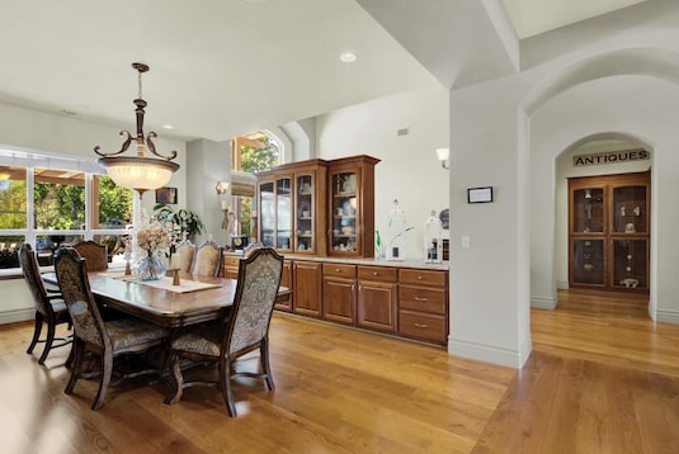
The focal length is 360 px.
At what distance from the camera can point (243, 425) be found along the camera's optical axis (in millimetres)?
2190

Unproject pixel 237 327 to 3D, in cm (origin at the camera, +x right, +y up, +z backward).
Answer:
(-70, -68, -241)

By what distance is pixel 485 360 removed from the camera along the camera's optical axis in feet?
10.8

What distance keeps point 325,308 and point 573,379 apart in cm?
255

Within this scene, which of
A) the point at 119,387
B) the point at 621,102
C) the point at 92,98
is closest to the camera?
the point at 119,387

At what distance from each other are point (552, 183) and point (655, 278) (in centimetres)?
170

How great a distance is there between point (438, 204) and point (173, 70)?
14.7 feet

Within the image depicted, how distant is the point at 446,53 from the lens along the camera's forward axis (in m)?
2.75

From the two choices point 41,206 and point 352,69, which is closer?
point 352,69

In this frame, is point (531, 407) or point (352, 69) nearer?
point (531, 407)

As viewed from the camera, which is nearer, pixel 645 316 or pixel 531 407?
pixel 531 407

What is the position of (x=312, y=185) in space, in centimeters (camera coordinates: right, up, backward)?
(-39, 58, -507)

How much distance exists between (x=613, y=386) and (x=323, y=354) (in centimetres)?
231

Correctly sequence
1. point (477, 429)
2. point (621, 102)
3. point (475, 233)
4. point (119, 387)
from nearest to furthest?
point (477, 429), point (119, 387), point (475, 233), point (621, 102)

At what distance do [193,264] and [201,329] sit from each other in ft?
4.54

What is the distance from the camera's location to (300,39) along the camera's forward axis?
2931mm

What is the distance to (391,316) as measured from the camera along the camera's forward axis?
3943mm

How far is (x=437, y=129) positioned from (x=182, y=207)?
4576 mm

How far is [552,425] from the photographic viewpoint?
2.30 meters

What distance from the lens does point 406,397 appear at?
8.53ft

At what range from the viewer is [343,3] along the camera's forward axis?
247 centimetres

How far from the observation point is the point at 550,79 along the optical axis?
9.92 feet

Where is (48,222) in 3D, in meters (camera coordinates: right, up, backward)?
(-3.99, 0.06, -4.73)
